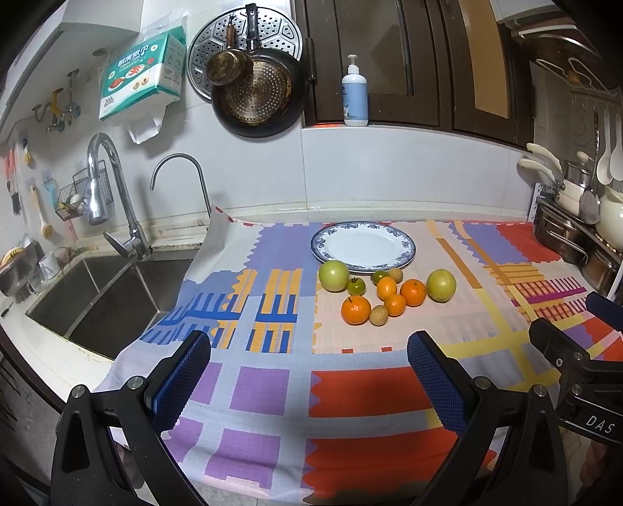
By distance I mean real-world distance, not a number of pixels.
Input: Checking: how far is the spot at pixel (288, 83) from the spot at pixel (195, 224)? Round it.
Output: 46 cm.
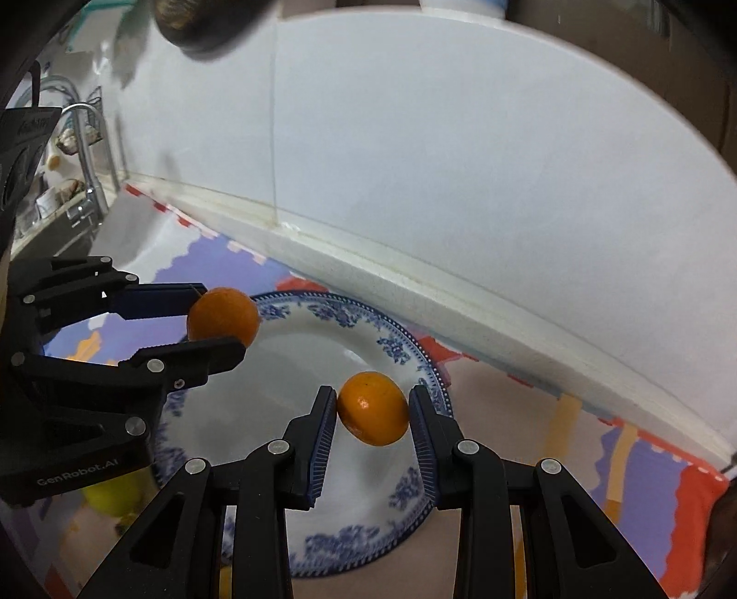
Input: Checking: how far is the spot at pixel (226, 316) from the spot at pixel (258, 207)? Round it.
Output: 19 cm.
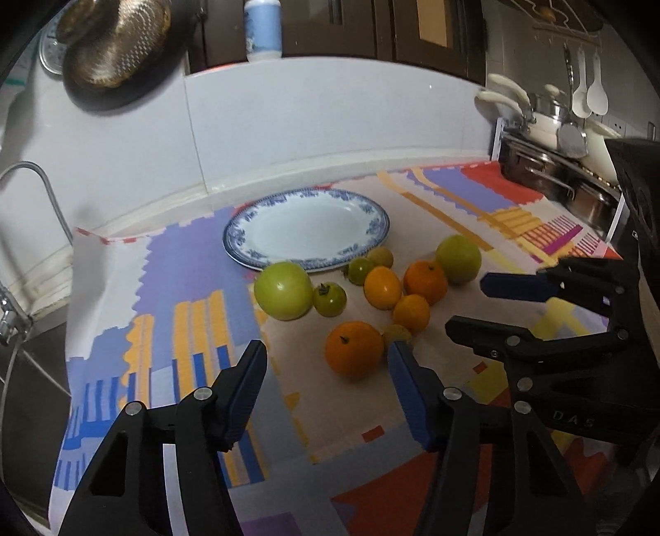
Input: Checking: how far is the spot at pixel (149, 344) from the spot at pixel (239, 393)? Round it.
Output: 19 cm.
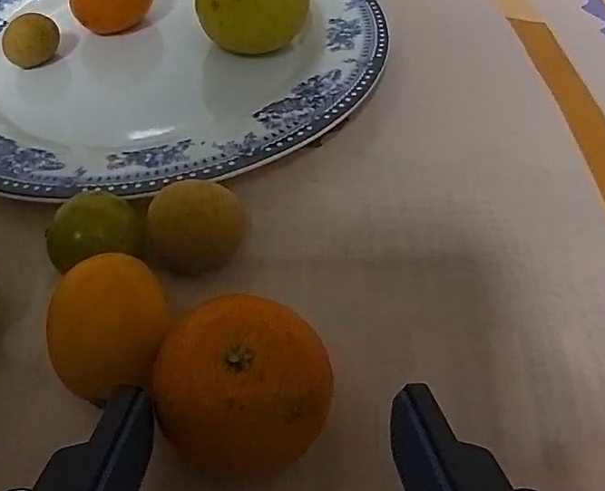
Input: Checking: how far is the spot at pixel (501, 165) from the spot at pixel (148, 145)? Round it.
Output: 13 cm.
